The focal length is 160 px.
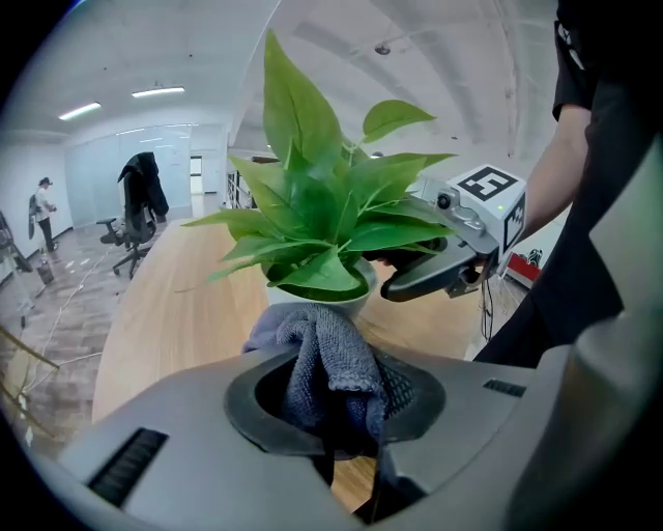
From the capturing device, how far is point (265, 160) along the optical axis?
659 millimetres

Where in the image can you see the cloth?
(326, 354)

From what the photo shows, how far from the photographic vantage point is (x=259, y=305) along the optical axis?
22.0 cm

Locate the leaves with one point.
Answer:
(312, 223)
